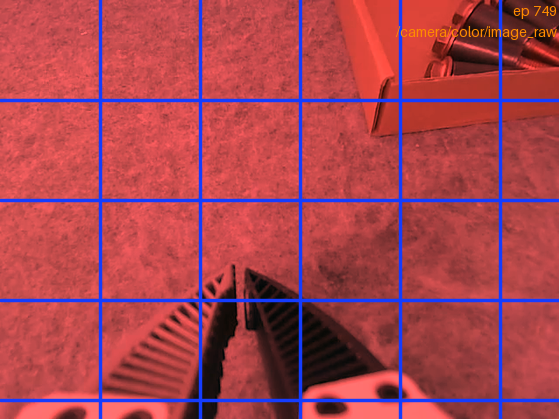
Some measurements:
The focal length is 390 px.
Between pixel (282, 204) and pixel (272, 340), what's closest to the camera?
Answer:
pixel (272, 340)
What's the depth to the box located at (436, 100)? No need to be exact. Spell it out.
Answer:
eighteen centimetres
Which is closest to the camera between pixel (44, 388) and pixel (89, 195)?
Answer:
pixel (44, 388)
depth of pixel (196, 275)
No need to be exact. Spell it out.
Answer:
seventeen centimetres
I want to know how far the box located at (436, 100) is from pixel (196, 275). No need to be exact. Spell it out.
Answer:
thirteen centimetres
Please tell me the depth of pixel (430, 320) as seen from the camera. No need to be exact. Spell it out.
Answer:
sixteen centimetres
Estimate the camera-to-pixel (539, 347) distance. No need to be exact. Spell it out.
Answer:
fifteen centimetres
